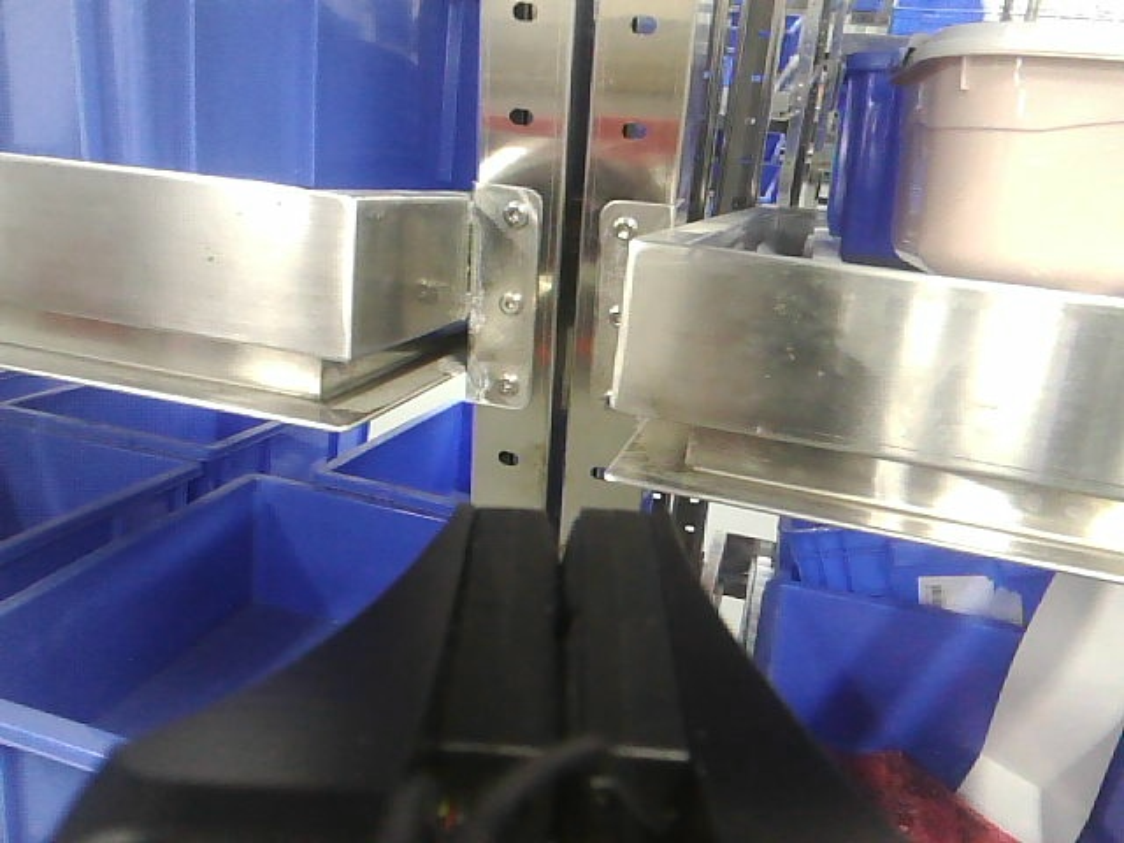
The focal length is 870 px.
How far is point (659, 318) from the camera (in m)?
0.34
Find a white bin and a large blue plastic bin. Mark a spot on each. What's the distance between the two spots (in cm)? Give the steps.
White bin: at (1012, 157), depth ≈ 48.6 cm
Large blue plastic bin: at (229, 452), depth ≈ 99.7 cm
Offset in the image plane ≈ 64.8 cm
Depth offset = 99.7 − 48.6 = 51.1 cm
Straight-line distance = √(offset in the image plane² + depth offset²) = √(64.8² + 51.1²) = 82.5 cm
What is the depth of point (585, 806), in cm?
7.2
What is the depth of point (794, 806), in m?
0.06
